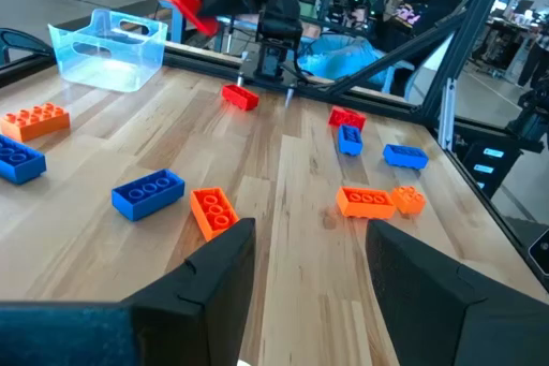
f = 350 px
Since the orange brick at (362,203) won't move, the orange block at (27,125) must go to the right in the image to meet it.
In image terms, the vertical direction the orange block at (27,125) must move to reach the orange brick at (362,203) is down.
